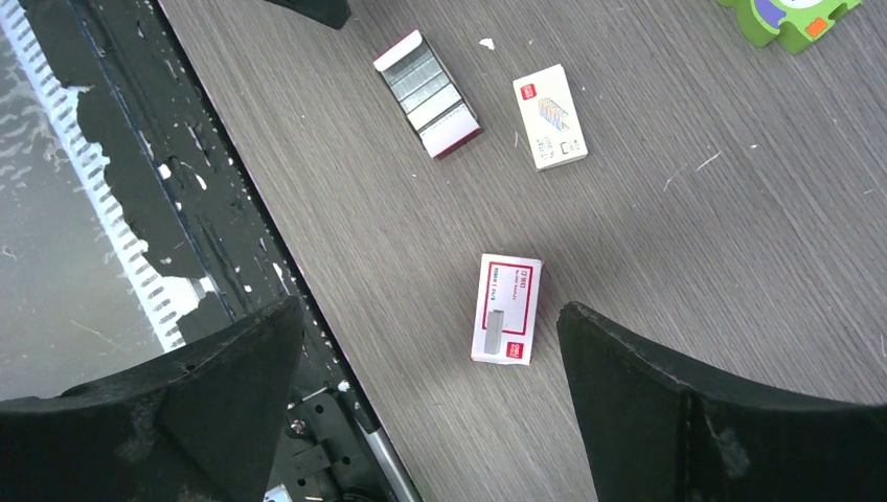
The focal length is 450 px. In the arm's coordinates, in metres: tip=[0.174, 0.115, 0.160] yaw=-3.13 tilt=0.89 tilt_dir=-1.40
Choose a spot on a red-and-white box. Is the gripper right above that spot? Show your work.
Red-and-white box: at (509, 274)
Where the gripper would land: (475, 283)
Error right in the picture ~ 0.022 m
Error up in the picture ~ 0.007 m
Picture right, in the arm's axes = (cos(yaw), sin(yaw)) = (cos(-3.13), sin(-3.13)) = (-1.000, -0.012)
Picture up, in the arm's axes = (-sin(yaw), cos(yaw)) = (0.012, -1.000)
Move = error right * picture right + error up * picture up = 0.022 * (-1.000, -0.012) + 0.007 * (0.012, -1.000) = (-0.022, -0.007) m
Goal = tip + move = (0.174, 0.115) + (-0.022, -0.007) = (0.152, 0.108) m
Distance to move = sqrt((-0.022)**2 + (-0.007)**2) = 0.023 m
Lined up (within 0.02 m)? 0.023 >= 0.02, so no
